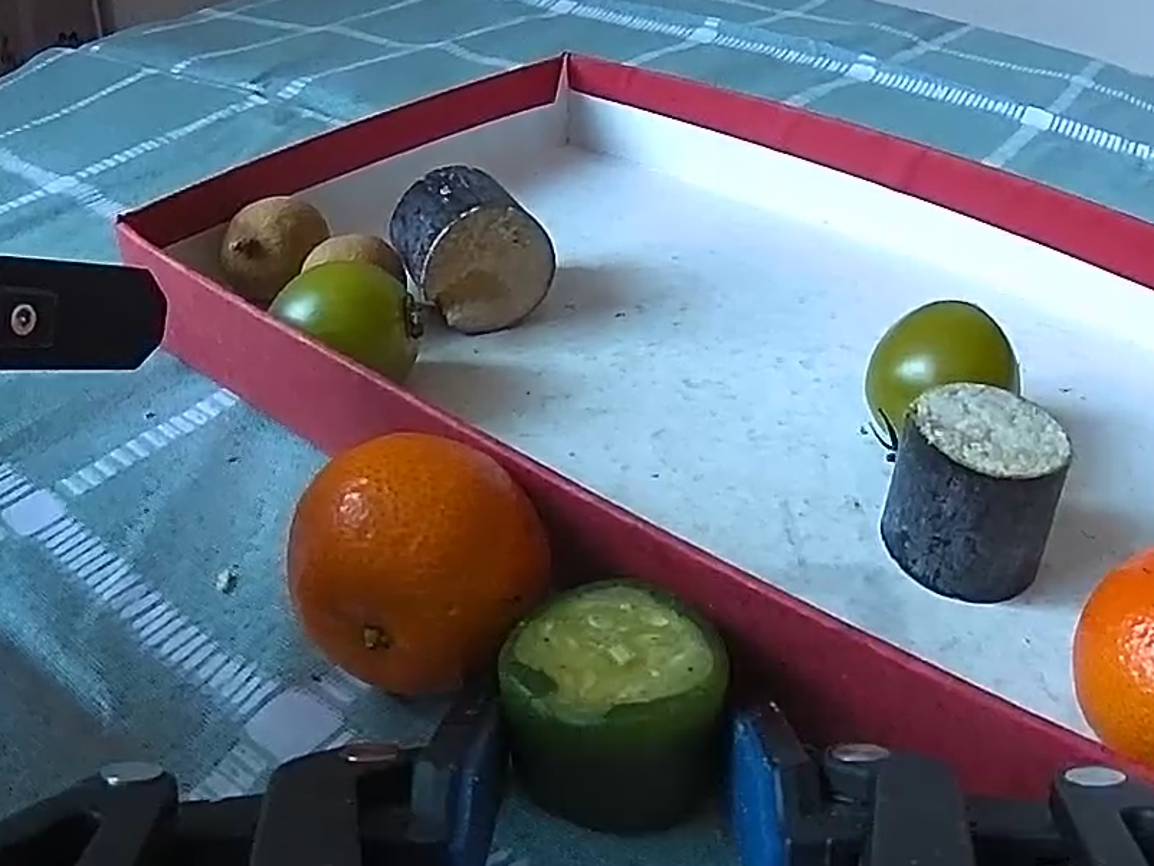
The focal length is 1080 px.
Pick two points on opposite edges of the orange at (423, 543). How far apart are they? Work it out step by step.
Real size ≈ 4.2 cm
Edges: (331, 662), (491, 456)
Size in pixels = √((491 - 331)² + (662 - 456)²) = 261 px
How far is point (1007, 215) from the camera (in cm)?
29.6
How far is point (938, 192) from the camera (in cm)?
30.7
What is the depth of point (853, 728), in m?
0.155
